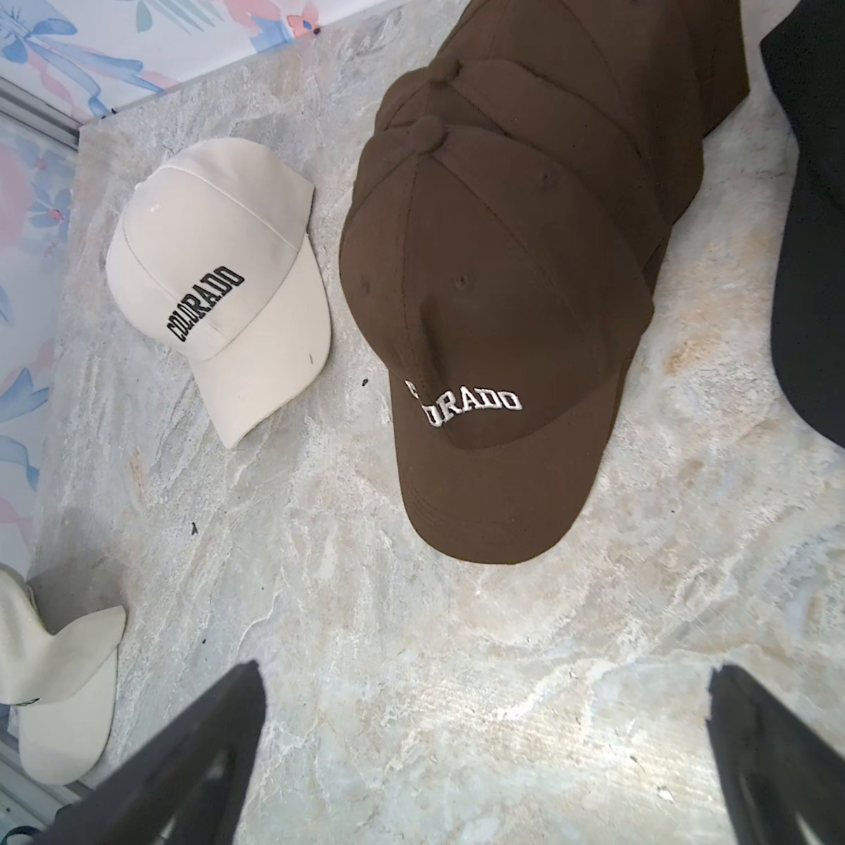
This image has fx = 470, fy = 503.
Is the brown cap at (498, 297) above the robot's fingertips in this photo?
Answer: yes
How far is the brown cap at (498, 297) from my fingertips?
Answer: 15.2cm
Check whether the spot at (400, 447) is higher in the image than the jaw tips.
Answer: yes
